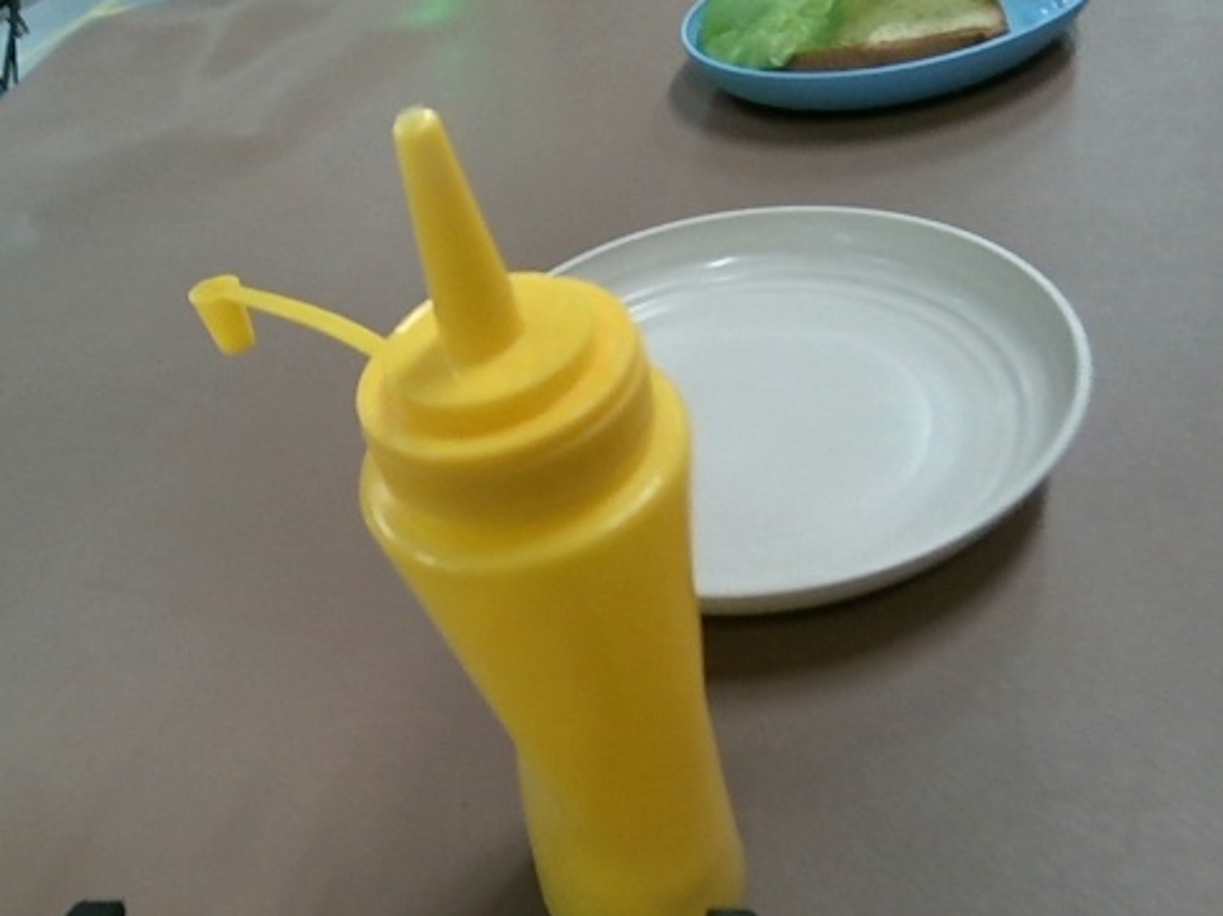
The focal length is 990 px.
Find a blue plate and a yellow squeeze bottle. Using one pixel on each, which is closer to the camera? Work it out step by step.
Blue plate: pixel (1038, 19), depth ≈ 45.4 cm
Yellow squeeze bottle: pixel (525, 433), depth ≈ 11.3 cm
Depths: 11.3 < 45.4
Closer: yellow squeeze bottle
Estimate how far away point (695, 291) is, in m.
0.376
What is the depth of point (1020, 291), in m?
0.311
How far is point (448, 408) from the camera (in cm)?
11.5
